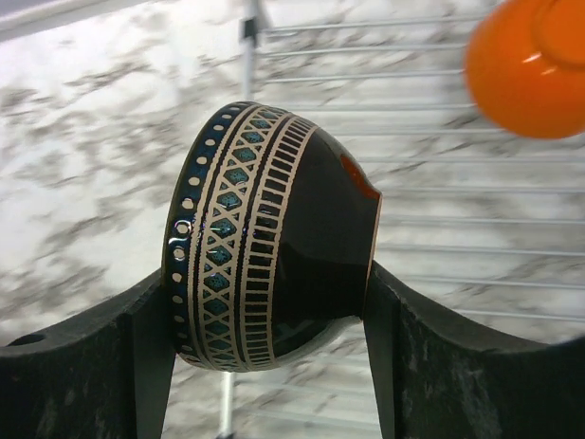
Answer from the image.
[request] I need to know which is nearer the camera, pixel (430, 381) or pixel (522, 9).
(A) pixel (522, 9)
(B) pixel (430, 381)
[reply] B
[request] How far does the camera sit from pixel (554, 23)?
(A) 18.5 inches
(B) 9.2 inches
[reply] B
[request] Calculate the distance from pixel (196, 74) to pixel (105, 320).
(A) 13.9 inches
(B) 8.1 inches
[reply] A
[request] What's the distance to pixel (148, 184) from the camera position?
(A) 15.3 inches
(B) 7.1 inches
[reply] A
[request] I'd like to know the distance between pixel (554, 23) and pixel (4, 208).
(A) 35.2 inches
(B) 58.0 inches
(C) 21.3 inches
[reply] C
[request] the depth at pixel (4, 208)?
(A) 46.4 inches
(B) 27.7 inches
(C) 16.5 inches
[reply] C
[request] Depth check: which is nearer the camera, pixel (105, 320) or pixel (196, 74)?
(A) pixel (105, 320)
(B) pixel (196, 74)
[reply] A
